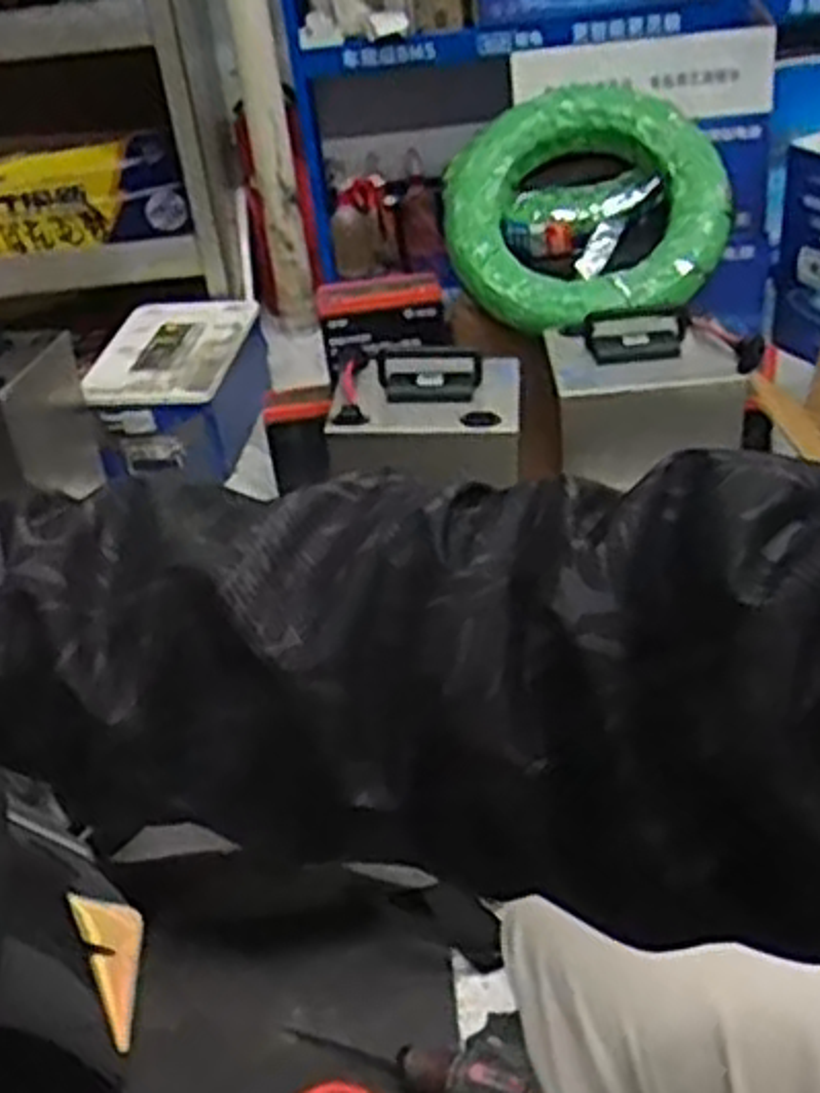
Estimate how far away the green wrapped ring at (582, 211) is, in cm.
152.3
